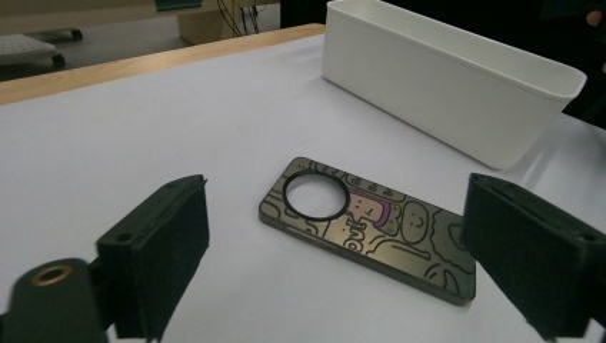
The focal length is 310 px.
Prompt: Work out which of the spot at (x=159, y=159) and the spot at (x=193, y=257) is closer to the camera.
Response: the spot at (x=193, y=257)

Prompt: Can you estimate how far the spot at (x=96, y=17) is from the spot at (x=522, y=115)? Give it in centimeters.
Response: 145.6 cm

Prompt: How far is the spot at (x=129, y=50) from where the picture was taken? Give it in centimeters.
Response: 170.2 cm

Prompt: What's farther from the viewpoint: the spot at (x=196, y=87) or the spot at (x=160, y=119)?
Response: the spot at (x=196, y=87)

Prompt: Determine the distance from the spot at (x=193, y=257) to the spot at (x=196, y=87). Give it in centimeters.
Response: 32.4 cm

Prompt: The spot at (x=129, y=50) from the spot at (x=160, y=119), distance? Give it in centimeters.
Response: 171.8 cm

